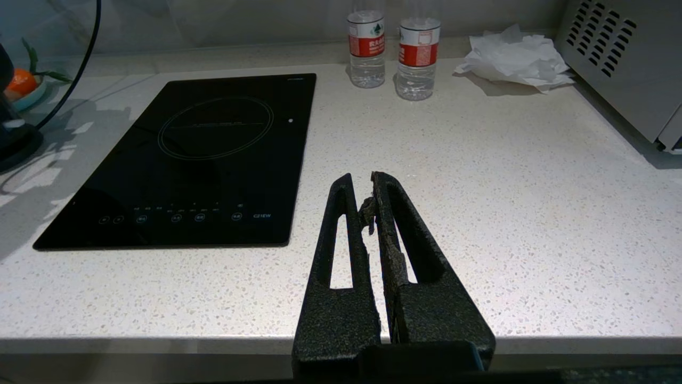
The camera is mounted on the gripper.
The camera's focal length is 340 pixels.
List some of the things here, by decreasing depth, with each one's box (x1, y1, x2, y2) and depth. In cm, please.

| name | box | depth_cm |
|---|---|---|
| orange fruit | [7, 68, 38, 97] | 67.1 |
| light blue bowl | [13, 76, 47, 111] | 65.4 |
| crumpled white paper | [454, 25, 574, 93] | 62.7 |
| clear plastic water bottle | [347, 0, 385, 88] | 56.3 |
| black kettle base | [0, 124, 43, 172] | 56.0 |
| clear plastic water bottle | [396, 0, 441, 101] | 52.7 |
| black induction cooktop | [34, 74, 316, 250] | 49.9 |
| silver microwave oven | [555, 0, 682, 154] | 48.1 |

